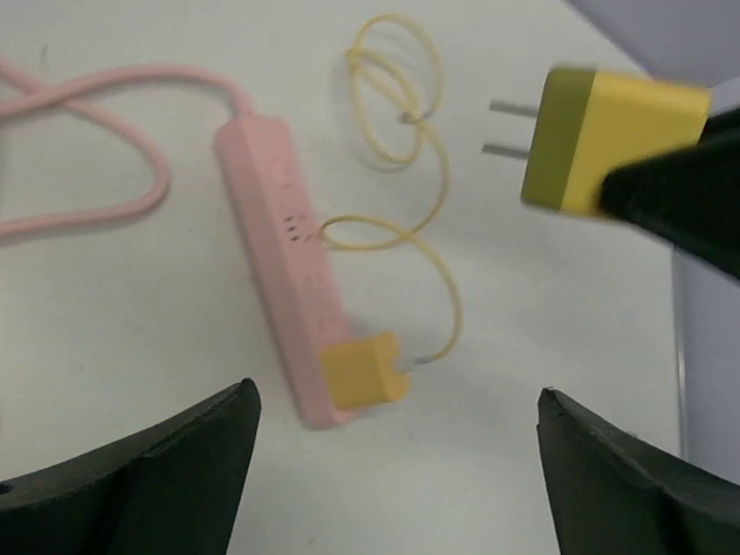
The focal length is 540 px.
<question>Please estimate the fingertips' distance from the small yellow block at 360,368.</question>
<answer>17 cm</answer>
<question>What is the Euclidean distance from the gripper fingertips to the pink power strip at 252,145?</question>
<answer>24 cm</answer>
